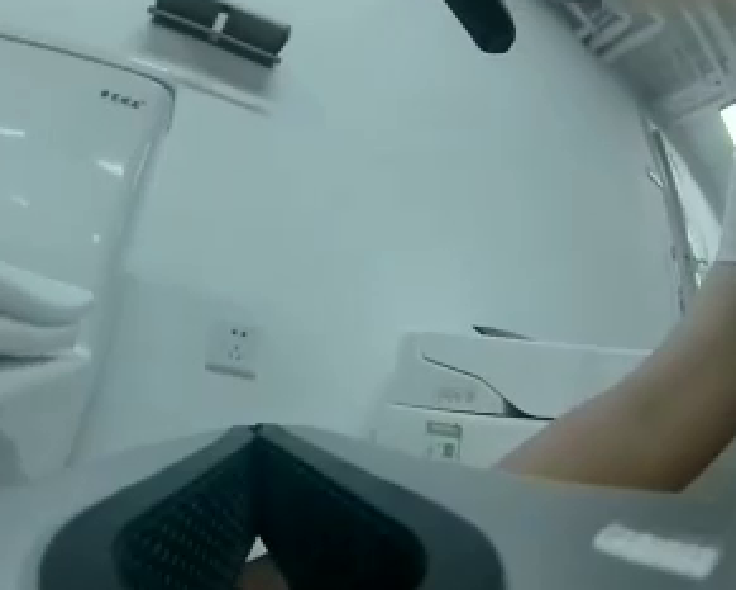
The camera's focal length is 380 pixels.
the tank at pixel (6, 145) further than 50 cm from cam
Write 1 for yes and 0 for no.
0
Find the distance between the point at (51, 165) and the camera.
Somewhere near 26.2 cm.
Pick the nearer of the point at (509, 388) and the point at (137, 1).
The nearer one is the point at (509, 388).
what is distance between the point at (509, 388) and the tank at pixel (6, 145)
They're about 60.5 cm apart.
From the camera's point of view, how much farther is the point at (438, 173) than the point at (77, 24)?
Close to 48.5 cm.
